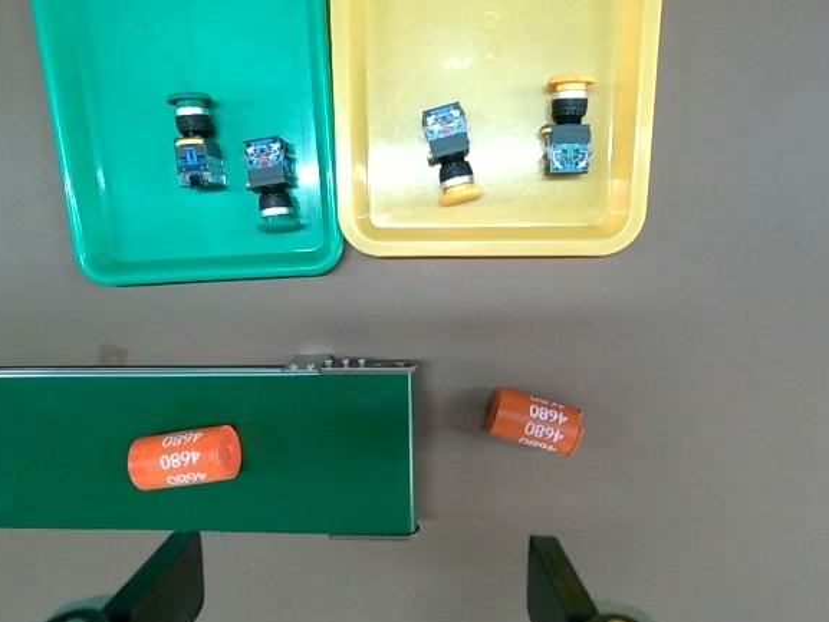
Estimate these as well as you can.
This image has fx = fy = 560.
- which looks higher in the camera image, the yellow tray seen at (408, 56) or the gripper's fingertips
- The yellow tray seen at (408, 56)
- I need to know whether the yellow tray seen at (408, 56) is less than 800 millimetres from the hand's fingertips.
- Yes
